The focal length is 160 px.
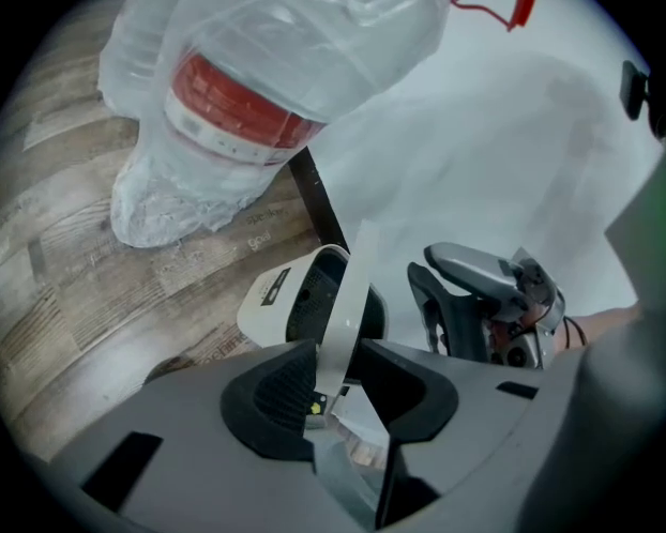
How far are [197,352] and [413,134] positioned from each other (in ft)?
1.89

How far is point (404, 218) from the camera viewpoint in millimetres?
347

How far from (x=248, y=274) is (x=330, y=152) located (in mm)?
347

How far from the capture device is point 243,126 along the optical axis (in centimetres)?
11.8

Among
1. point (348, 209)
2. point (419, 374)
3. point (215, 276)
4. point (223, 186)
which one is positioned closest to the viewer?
point (419, 374)

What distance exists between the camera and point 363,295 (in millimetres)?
107

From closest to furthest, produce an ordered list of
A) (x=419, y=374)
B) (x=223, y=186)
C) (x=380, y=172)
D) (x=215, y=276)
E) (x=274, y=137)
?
(x=419, y=374) → (x=274, y=137) → (x=223, y=186) → (x=215, y=276) → (x=380, y=172)

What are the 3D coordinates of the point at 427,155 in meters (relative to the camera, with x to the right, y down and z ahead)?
(0.194, -0.226, 0.263)

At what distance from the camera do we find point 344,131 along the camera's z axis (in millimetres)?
315

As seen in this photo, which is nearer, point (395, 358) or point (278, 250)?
point (395, 358)

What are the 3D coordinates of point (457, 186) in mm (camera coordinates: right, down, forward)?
(254, -162, 261)

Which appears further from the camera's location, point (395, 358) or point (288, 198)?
point (288, 198)

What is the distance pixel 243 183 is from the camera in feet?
0.69

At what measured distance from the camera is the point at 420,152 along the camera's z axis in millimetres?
268

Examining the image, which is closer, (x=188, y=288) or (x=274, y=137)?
(x=274, y=137)

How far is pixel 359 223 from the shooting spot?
40.4 centimetres

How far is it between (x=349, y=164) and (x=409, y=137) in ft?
0.49

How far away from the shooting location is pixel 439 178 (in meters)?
0.27

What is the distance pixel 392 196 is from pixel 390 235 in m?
0.10

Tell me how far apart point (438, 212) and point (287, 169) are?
1.341 ft

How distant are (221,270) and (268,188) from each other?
23.1cm

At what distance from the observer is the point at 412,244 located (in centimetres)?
36.2

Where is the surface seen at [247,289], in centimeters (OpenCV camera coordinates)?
(-16.8, 4.6, 29.5)
